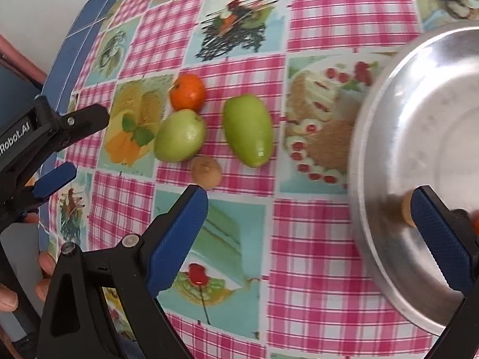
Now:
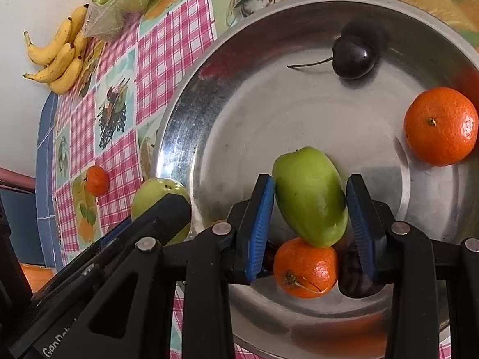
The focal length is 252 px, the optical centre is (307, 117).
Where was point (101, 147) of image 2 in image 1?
[201, 58]
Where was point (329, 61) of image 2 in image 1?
out of view
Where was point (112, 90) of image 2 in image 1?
[239, 3]
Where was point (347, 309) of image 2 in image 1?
out of view
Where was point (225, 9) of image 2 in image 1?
out of view
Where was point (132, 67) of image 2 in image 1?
out of view
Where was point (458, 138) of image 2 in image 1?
out of view
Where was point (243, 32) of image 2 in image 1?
out of view
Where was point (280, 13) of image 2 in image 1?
out of view
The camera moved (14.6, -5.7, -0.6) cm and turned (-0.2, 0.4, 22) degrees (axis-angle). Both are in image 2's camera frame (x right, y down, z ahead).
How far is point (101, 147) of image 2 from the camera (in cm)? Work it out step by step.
In image 1: (201, 58)
Lens distortion: too large to triangulate
Depth by eye ≈ 25.2 cm
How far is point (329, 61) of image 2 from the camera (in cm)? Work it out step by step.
In image 1: out of view, so can't triangulate
Depth by eye ≈ 16.9 cm
